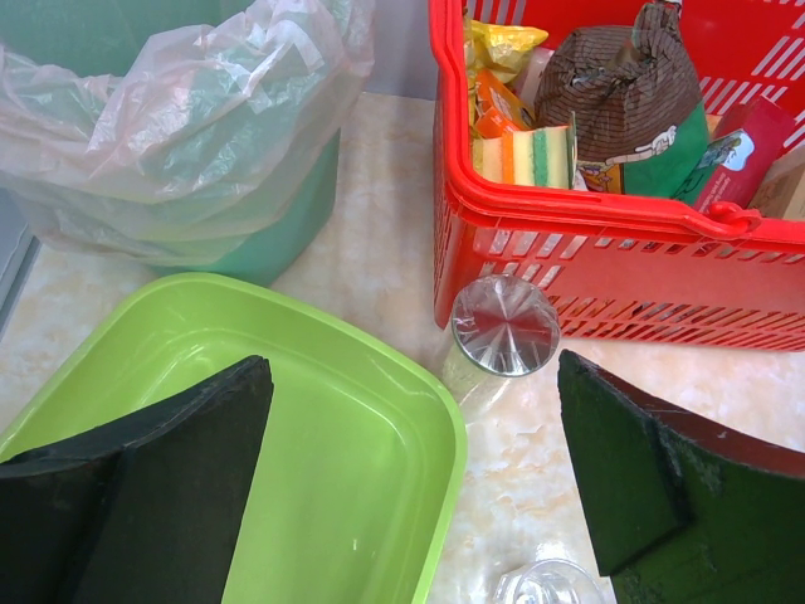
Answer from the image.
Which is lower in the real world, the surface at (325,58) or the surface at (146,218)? the surface at (146,218)
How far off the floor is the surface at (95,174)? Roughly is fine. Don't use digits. ten inches
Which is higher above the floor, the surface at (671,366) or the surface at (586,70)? the surface at (586,70)
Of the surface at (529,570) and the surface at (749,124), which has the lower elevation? the surface at (529,570)
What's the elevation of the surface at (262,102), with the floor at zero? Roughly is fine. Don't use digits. ten inches
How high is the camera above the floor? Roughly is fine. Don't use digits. seventeen inches
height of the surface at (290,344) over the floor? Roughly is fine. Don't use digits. one inch
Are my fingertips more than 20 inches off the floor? no
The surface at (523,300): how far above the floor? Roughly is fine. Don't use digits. six inches
